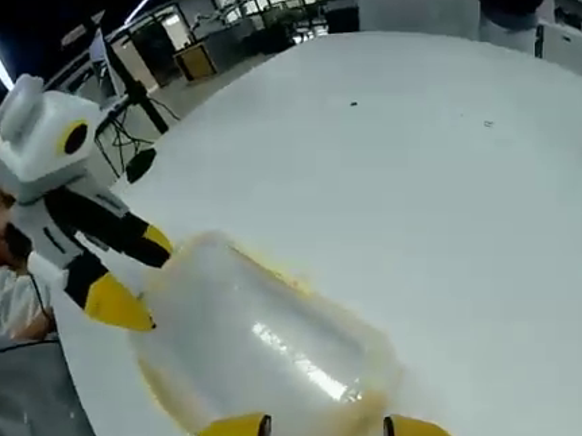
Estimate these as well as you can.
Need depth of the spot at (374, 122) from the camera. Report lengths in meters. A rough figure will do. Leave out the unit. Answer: 0.38
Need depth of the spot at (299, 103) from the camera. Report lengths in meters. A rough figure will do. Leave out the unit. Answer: 0.50
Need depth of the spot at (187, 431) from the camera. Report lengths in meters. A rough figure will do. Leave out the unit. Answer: 0.18
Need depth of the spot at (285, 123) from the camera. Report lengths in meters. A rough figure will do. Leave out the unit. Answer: 0.45
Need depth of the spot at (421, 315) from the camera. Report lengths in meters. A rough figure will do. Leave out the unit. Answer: 0.19
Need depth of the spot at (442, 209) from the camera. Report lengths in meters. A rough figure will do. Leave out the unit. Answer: 0.24
